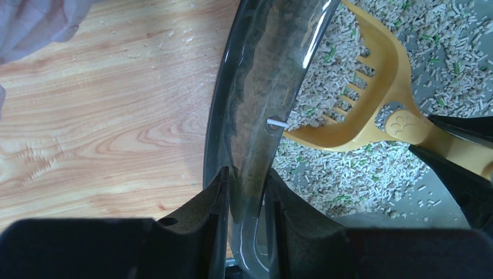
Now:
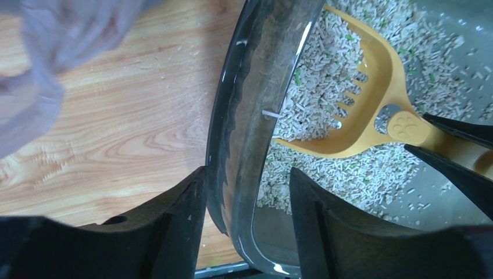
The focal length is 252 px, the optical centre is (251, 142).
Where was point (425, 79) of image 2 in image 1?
[448, 69]
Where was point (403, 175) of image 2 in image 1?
[415, 171]
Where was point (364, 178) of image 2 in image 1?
[374, 175]
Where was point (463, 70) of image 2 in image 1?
[491, 59]
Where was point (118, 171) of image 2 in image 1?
[111, 167]
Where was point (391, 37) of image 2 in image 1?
[414, 21]
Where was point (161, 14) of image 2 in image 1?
out of view
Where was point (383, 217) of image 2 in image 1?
[390, 214]
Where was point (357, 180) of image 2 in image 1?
[366, 177]
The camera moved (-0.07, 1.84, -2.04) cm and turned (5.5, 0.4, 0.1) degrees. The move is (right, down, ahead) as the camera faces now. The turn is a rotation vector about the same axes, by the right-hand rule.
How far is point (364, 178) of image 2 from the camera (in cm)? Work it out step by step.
Match in image 1: (374, 175)
Lens distortion: small
Corrected for the turn = (374, 175) rotated by (-5.5, -0.4, -0.1) degrees = (374, 200)
Disparity in y = 200 − 178 = 22 px
Pixels from centre = 200 − 142 = 58 px
Depth = (focal length × move down − pixels from centre × move ahead) / disparity = (252 × 1.84 − 58 × (-2.04)) / 22 = (463.68 − (-118.32)) / 22 = 582 / 22 = 26.5 cm
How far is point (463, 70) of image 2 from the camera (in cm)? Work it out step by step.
Match in image 1: (491, 59)
Lens distortion: small
Corrected for the turn = (491, 59) rotated by (-5.5, -0.4, -0.1) degrees = (481, 85)
Disparity in x = 481 − 463 = 18 px
Pixels from centre = 481 − 251 = 230 px
Depth = (focal length × move right − pixels from centre × move ahead) / disparity = (252 × (-0.07) − 230 × (-2.04)) / 18 = (-17.64 − (-469.2)) / 18 = 451.56 / 18 = 25.1 cm
